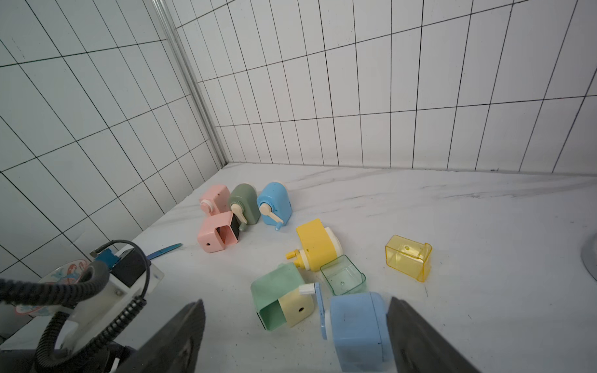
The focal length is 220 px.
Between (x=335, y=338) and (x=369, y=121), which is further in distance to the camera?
(x=369, y=121)

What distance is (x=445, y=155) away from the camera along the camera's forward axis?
549 mm

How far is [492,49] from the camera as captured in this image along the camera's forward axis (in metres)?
0.422

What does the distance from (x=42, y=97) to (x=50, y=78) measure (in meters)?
0.047

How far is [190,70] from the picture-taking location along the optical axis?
77.7 cm

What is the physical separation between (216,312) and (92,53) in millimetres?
698

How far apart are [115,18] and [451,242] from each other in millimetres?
969

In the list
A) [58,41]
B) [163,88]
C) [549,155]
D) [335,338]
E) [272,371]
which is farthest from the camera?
[163,88]

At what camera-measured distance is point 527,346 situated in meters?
0.255

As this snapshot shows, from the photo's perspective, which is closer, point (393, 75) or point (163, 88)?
point (393, 75)

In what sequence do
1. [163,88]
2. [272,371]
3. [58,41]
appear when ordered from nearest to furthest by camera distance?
1. [272,371]
2. [58,41]
3. [163,88]

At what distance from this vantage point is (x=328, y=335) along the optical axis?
9.59 inches

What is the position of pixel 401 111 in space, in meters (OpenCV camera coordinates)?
(0.253, -0.172, 0.544)

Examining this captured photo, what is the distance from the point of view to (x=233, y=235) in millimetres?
496

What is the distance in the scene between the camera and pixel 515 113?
1.482ft

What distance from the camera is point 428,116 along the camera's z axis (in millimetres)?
523

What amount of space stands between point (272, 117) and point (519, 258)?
65.4cm

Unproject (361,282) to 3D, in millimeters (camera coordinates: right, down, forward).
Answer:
(96, 136, 332)

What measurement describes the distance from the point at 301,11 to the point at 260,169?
0.443 metres

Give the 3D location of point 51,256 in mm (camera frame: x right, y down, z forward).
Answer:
(-605, 159, 519)

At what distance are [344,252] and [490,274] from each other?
8.48 inches

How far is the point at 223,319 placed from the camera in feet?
1.168

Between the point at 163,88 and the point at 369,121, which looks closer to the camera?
the point at 369,121
